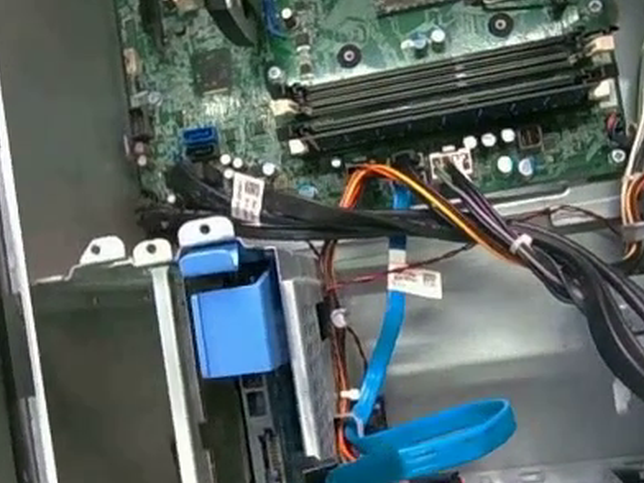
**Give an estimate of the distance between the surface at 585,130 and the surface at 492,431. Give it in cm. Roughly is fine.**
18 cm

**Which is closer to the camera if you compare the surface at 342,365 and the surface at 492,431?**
The surface at 492,431

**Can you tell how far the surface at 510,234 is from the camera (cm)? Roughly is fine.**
27 cm

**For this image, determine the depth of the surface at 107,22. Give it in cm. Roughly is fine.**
35 cm

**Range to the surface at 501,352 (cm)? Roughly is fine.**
34 cm

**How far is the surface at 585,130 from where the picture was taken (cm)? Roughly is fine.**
32 cm

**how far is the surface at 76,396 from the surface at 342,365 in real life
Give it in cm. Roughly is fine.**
11 cm

